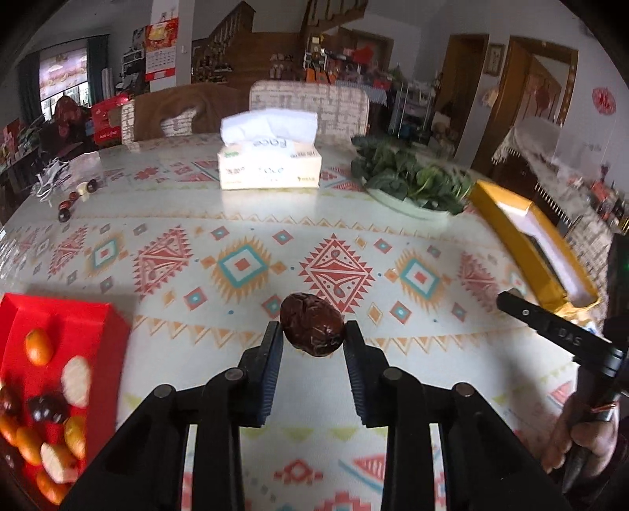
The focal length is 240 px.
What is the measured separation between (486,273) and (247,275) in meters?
0.288

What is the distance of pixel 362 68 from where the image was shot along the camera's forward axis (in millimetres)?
2072

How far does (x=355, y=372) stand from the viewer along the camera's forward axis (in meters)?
0.084

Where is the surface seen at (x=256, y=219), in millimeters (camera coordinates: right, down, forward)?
(-66, -53, 270)

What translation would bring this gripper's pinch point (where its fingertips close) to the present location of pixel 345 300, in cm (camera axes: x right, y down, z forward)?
(2.8, -0.4, 7.6)

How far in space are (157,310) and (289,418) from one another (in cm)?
13.9

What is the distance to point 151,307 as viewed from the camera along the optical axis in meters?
0.174

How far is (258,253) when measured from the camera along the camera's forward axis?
9.21 inches

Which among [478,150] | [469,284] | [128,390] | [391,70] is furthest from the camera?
[391,70]

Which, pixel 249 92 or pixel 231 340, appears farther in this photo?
pixel 249 92

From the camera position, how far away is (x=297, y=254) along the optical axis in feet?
0.785

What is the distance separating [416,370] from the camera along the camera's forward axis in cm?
16.6

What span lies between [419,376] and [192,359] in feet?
0.569

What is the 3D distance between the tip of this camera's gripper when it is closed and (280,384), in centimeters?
5.6

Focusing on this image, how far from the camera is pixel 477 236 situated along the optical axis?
1.027 feet

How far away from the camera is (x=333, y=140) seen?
20.05 inches

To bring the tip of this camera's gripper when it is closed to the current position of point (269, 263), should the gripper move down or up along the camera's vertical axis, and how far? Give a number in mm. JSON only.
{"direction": "up", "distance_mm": 36}

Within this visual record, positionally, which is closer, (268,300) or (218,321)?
(218,321)

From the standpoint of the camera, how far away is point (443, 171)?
1.017ft

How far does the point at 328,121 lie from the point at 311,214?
584 millimetres

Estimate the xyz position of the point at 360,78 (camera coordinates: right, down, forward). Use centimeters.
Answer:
(52.4, -207.5, 206.1)

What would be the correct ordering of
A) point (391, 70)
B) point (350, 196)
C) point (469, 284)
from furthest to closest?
point (391, 70), point (350, 196), point (469, 284)

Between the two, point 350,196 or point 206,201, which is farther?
point 350,196

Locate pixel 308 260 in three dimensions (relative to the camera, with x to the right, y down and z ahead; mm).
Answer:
(-5, -4, 235)

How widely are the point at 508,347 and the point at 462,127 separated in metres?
3.260

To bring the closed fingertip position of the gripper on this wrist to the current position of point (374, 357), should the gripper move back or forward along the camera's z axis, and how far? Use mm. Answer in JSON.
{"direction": "back", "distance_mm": 44}

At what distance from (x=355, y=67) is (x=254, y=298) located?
3.019 m
